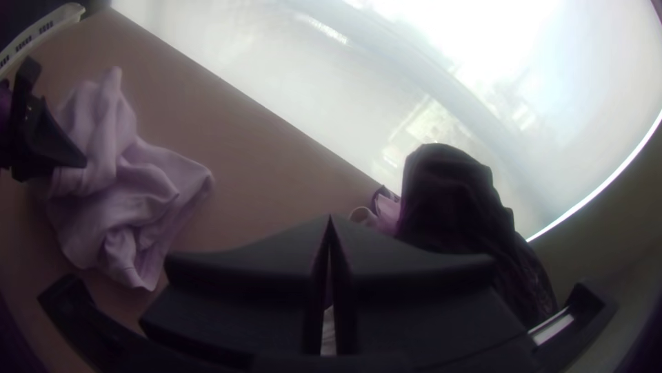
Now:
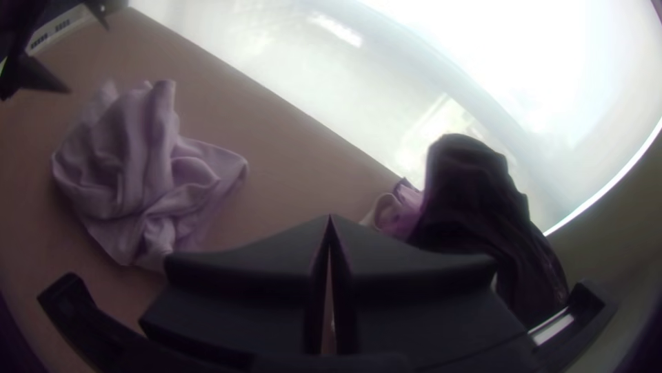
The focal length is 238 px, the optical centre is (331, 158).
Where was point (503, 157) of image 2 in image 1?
[486, 167]
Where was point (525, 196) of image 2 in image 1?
[509, 210]
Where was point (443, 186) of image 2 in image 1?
[419, 202]
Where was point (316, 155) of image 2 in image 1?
[287, 162]
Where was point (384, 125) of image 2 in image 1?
[363, 129]
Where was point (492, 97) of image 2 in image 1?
[478, 99]
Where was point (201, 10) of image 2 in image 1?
[180, 10]
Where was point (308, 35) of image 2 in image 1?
[285, 35]
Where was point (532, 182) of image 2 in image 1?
[520, 186]
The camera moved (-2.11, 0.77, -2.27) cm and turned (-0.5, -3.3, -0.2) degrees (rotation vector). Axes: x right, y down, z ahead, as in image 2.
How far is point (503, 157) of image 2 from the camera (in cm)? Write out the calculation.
In image 1: (486, 167)
Lens distortion: too large to triangulate
Estimated depth: about 22.6 cm
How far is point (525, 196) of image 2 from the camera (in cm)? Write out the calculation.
In image 1: (509, 210)
Lens distortion: too large to triangulate
Estimated depth: about 19.5 cm
